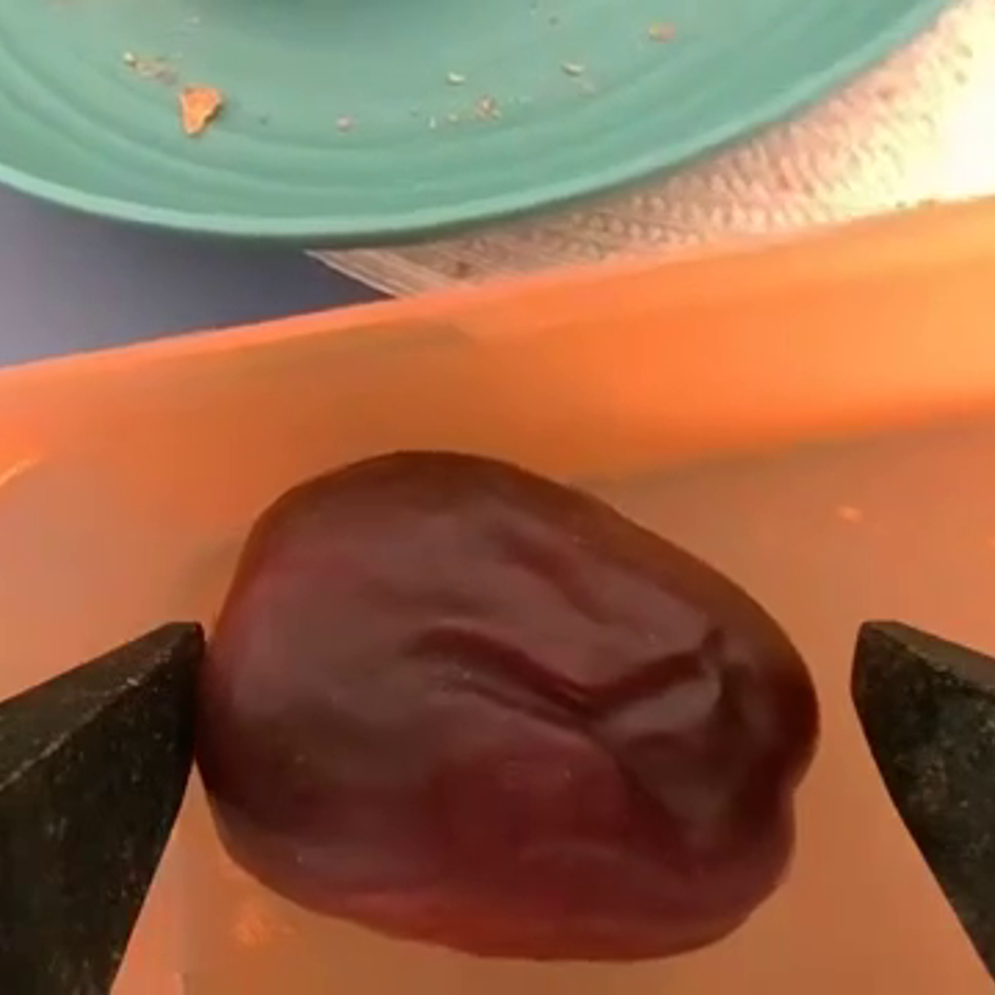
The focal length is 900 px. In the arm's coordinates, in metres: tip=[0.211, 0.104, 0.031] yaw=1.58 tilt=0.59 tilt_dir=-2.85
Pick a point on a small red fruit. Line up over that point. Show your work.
Small red fruit: at (504, 703)
Going straight down, the gripper lands at: (528, 655)
Gap right in the picture ~ -0.001 m
Gap up in the picture ~ -0.005 m
Picture right, in the arm's axes = (cos(yaw), sin(yaw)) = (cos(1.58), sin(1.58)) = (-0.009, 1.000)
Picture up, in the arm's axes = (-sin(yaw), cos(yaw)) = (-1.000, -0.009)
Move = gap right * picture right + gap up * picture up = -0.001 * (-0.009, 1.000) + (-0.005) * (-1.000, -0.009) = (0.005, -0.001) m
Target = tip + move = (0.211, 0.104) + (0.005, -0.001) = (0.216, 0.103) m
Distance to move = sqrt(0.005**2 + (-0.001)**2) = 0.005 m
Already lined up (within 0.02 m)? 0.005 < 0.02, so yes
